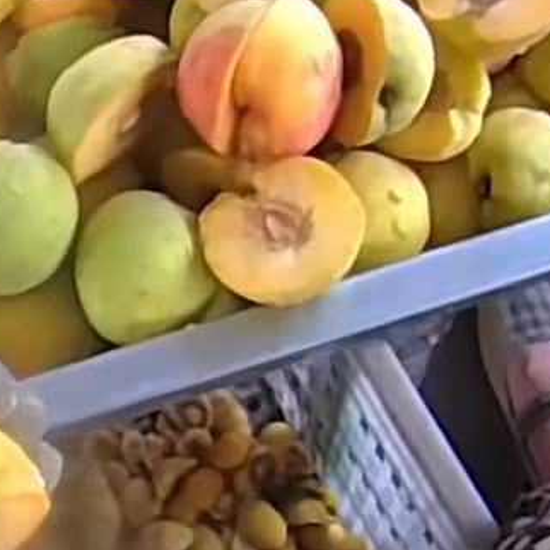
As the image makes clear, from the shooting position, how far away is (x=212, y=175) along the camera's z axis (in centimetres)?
44.6

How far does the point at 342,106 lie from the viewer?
0.438 metres

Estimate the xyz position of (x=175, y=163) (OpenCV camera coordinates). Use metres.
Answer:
(-0.041, -0.046, 0.456)

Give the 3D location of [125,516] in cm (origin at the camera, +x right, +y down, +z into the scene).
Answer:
(-10.8, 17.4, 82.2)

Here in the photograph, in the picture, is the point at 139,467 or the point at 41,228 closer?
the point at 41,228

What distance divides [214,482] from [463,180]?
0.436 meters

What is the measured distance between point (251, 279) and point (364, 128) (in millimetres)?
76

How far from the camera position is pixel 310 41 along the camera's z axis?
0.411 meters

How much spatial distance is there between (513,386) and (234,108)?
21.27 inches

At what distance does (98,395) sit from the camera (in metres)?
0.403

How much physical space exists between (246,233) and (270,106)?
4.8cm

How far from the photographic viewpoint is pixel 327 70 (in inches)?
16.38

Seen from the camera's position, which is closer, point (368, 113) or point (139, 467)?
point (368, 113)

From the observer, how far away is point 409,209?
1.462 ft

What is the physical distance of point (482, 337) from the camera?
3.048ft

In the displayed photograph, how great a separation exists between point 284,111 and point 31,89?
0.388 feet

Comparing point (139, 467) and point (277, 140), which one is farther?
point (139, 467)

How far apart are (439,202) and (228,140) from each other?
9.5 cm

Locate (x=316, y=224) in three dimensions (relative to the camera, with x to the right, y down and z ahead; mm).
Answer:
(15, -19, 410)

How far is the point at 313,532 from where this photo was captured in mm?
835

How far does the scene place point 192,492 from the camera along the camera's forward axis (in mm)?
834
